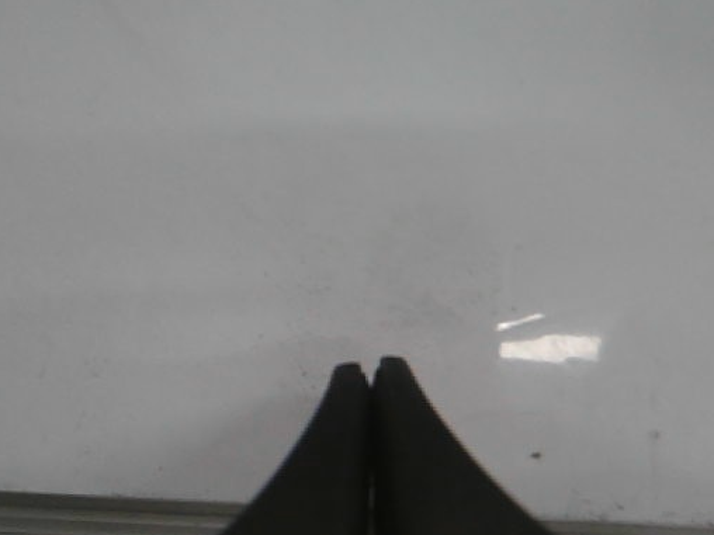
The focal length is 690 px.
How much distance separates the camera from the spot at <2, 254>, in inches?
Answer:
7 in
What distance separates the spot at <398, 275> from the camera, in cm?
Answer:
16 cm
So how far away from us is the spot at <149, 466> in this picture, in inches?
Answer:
6 in
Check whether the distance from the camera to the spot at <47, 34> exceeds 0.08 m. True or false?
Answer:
true
